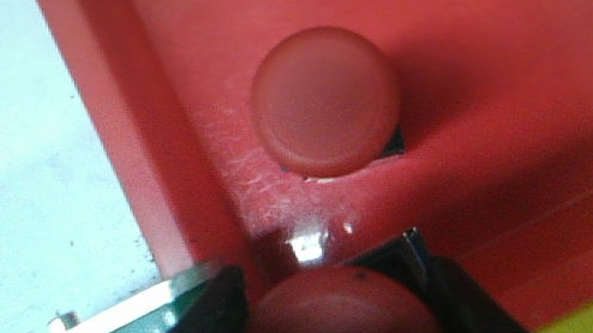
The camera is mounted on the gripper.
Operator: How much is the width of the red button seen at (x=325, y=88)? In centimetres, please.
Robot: about 3.8 cm
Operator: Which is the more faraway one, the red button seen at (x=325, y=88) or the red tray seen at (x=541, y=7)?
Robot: the red tray
